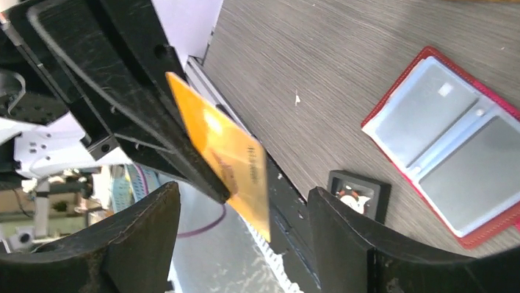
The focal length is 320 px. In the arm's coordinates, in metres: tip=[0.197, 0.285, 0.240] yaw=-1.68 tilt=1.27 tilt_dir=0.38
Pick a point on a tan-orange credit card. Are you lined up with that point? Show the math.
Tan-orange credit card: at (229, 149)
Spot straight below the gripper: (243, 189)
Error right in the image ≈ 0.015 m (as if seen from straight overhead; perspective puts the point's pixel left of the landing spot)
Error up in the image ≈ 0.016 m
Image right, in the arm's axes = (cos(yaw), sin(yaw)) = (cos(-1.68), sin(-1.68)) = (-0.109, -0.994)
Image up, in the arm's axes = (-sin(yaw), cos(yaw)) = (0.994, -0.109)
Move = error right × image right + error up × image up = 0.015 × (-0.109, -0.994) + 0.016 × (0.994, -0.109) = (0.014, -0.017) m
Goal = tip + move = (0.197, 0.285) + (0.014, -0.017) = (0.211, 0.268) m
Distance to move = √(0.014² + (-0.017)²) = 0.022 m
Lined up (within 0.02 m)? 0.022 ≥ 0.02, so no
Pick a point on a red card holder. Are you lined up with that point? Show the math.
Red card holder: at (519, 211)
Spot straight below the gripper: (243, 189)
Error right in the image ≈ 0.038 m
Error up in the image ≈ -0.016 m
Image right, in the arm's axes = (cos(yaw), sin(yaw)) = (cos(-1.68), sin(-1.68)) = (-0.109, -0.994)
Image up, in the arm's axes = (-sin(yaw), cos(yaw)) = (0.994, -0.109)
Move = error right × image right + error up × image up = 0.038 × (-0.109, -0.994) + (-0.016) × (0.994, -0.109) = (-0.020, -0.036) m
Goal = tip + move = (0.197, 0.285) + (-0.020, -0.036) = (0.177, 0.249) m
Distance to move = √((-0.020)² + (-0.036)²) = 0.041 m
Lined up (within 0.02 m)? 0.041 ≥ 0.02, so no
